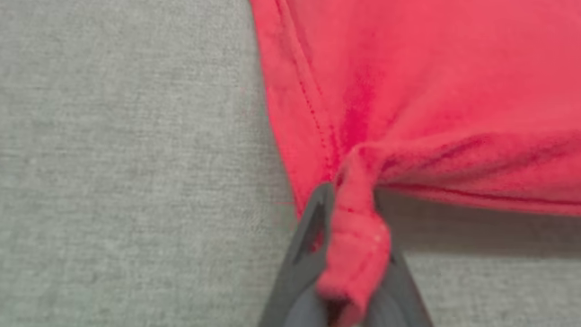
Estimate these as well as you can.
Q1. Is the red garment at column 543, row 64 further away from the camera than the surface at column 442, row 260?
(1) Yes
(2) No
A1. 1

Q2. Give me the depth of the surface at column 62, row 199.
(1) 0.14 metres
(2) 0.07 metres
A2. 1

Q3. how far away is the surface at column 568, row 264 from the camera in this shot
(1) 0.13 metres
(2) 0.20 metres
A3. 1

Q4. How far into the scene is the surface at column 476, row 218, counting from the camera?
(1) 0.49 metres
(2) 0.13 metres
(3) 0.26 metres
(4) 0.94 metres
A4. 2

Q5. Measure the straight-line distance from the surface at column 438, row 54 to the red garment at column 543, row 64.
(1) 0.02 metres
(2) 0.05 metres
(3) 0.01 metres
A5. 2

